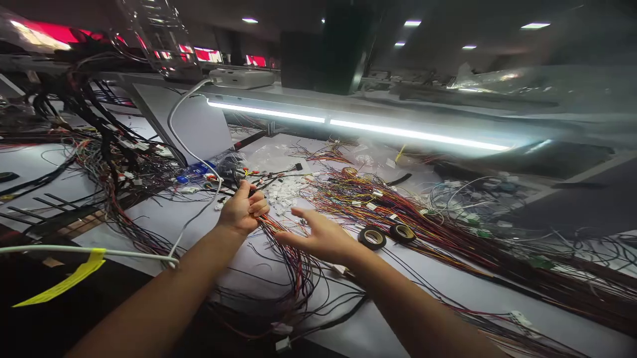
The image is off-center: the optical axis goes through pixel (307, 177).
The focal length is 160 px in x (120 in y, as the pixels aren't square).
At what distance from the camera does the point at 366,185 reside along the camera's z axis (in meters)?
0.521

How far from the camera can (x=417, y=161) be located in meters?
0.698

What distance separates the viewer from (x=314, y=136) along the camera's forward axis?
918 mm

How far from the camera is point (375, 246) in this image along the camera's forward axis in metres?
0.372

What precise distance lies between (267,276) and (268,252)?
0.185 feet

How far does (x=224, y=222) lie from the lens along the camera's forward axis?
0.863 ft

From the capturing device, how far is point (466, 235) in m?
0.414

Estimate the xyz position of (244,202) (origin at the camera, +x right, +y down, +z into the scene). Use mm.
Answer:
(-113, 60, 284)

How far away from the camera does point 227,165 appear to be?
1.618 feet

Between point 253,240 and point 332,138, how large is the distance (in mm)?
767

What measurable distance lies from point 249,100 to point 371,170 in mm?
495

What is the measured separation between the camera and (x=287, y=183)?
54.6 centimetres

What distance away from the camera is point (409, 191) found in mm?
539

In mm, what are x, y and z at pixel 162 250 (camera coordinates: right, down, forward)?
(-313, 210, 338)

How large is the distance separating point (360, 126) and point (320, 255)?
0.961 feet

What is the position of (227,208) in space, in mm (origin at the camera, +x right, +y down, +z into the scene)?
(-139, 72, 274)

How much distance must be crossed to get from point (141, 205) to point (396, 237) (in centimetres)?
70.6
